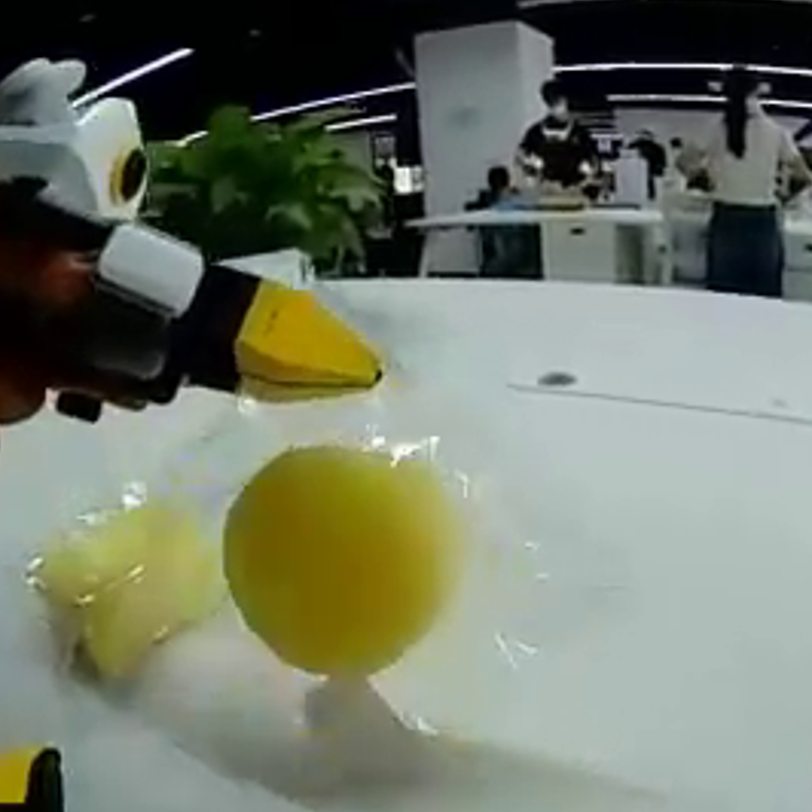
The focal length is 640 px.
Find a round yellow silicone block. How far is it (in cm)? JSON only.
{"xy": [340, 538], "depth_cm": 19.8}
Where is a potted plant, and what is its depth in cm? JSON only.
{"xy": [251, 187], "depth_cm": 71.3}
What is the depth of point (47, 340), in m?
0.184
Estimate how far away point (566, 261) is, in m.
3.159
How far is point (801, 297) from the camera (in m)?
2.655
